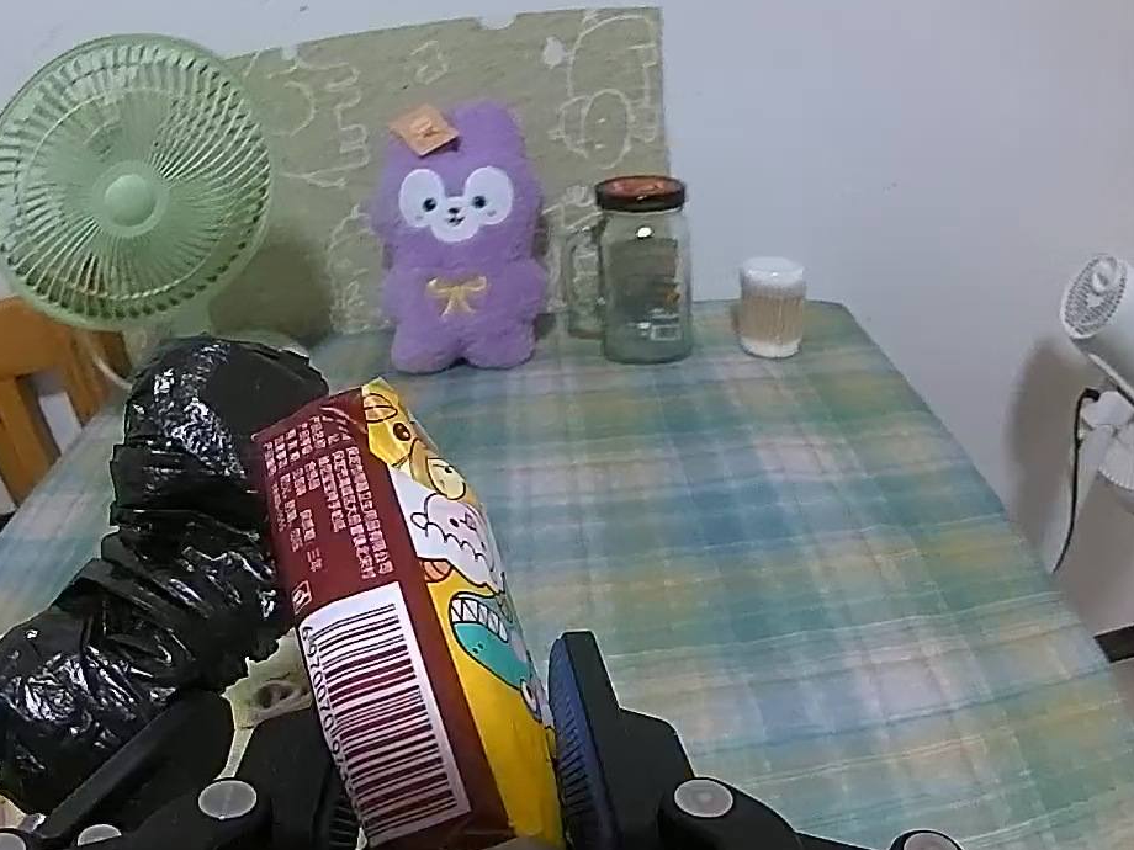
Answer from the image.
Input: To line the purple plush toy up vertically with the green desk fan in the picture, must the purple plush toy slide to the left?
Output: yes
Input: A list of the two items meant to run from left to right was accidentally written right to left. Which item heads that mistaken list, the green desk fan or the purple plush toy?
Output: the purple plush toy
